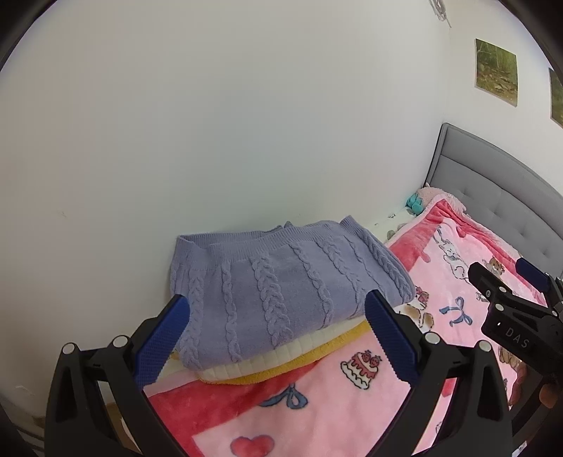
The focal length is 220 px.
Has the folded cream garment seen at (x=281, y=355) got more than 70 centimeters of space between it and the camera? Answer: No.
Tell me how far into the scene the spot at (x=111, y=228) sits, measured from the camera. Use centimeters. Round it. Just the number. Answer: 32
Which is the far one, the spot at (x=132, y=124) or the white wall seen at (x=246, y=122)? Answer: white wall seen at (x=246, y=122)
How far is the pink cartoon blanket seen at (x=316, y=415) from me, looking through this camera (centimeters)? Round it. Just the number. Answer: 35
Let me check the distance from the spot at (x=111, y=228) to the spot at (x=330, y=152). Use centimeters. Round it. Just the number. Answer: 60
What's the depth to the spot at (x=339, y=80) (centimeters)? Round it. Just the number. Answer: 46
